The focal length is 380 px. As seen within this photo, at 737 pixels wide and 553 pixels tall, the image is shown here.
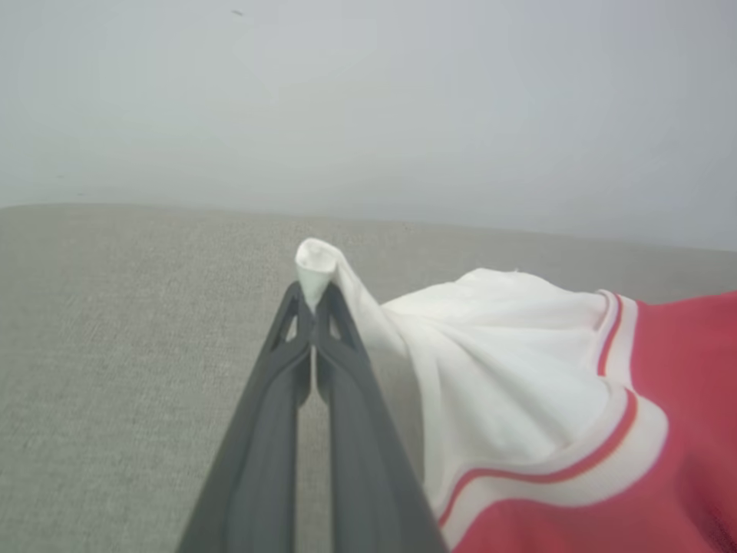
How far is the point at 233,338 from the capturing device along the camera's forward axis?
246mm

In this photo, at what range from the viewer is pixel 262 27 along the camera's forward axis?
41.4 cm

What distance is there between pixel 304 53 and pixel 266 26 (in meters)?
0.053

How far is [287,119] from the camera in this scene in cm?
48.5

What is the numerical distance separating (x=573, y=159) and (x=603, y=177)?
0.226ft

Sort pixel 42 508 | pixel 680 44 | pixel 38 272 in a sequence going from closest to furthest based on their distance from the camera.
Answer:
pixel 42 508 → pixel 38 272 → pixel 680 44

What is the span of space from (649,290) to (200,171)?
21.71 inches

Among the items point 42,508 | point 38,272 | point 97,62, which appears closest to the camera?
point 42,508

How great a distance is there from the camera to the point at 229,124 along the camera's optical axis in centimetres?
47.7

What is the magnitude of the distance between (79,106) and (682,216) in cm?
96.2

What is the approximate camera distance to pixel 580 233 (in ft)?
2.241

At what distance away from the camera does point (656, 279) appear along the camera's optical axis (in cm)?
39.7

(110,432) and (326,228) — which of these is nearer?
(110,432)

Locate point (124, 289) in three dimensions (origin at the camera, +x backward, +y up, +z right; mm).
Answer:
(-262, -10, -184)

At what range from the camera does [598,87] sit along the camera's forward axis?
520 millimetres

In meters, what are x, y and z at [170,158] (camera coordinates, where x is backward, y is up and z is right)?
(-0.495, 0.168, -0.282)

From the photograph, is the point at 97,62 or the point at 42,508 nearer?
the point at 42,508

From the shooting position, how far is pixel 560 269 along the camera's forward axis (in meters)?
0.380

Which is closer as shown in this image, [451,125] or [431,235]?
[431,235]

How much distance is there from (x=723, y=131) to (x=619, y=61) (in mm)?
234

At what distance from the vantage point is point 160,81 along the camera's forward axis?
43.1 cm

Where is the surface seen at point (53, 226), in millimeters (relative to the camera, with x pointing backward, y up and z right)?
(-314, 46, -297)

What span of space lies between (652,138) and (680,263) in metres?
0.250
